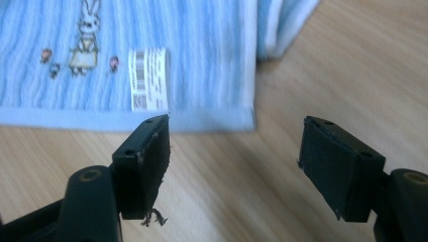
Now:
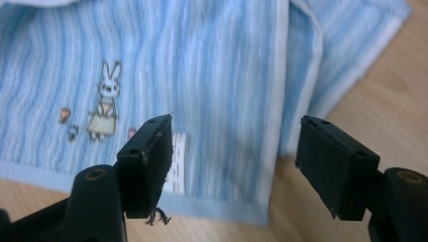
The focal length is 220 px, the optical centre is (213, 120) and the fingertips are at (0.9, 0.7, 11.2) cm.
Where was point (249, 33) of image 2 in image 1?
out of view
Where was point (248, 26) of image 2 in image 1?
out of view
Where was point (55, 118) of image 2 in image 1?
[36, 59]
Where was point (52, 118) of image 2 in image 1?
[34, 59]
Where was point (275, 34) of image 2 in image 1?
out of view
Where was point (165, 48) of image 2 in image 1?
out of view
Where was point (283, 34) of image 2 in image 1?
out of view
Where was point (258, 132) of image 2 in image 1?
[236, 30]
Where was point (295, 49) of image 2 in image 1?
out of view
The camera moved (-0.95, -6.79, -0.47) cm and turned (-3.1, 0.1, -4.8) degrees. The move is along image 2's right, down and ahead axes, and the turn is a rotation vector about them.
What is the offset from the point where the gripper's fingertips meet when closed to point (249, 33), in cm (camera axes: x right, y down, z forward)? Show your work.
Same point in image 1: out of view, so can't triangulate
Depth by eye ~ 15.2 cm
Right of the camera = (x - centre x) * depth / focal length = (249 - 213) * 15.2 / 220 = 2.5 cm
Down from the camera = (y - centre y) * depth / focal length = (33 - 120) * 15.2 / 220 = -6.0 cm
From the fingertips = (right, down, depth) - fingertips = (2.5, -6.0, 15.2) - (0.9, 0.7, 11.2) = (1.6, -6.7, 4.0) cm
Between the fingers? no
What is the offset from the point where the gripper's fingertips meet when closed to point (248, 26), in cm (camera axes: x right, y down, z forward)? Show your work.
Same point in image 1: out of view, so can't triangulate
Depth by eye ~ 15.2 cm
Right of the camera = (x - centre x) * depth / focal length = (248 - 213) * 15.2 / 220 = 2.4 cm
Down from the camera = (y - centre y) * depth / focal length = (26 - 120) * 15.2 / 220 = -6.5 cm
From the fingertips = (right, down, depth) - fingertips = (2.4, -6.5, 15.2) - (0.9, 0.7, 11.2) = (1.5, -7.2, 4.0) cm
Between the fingers? no
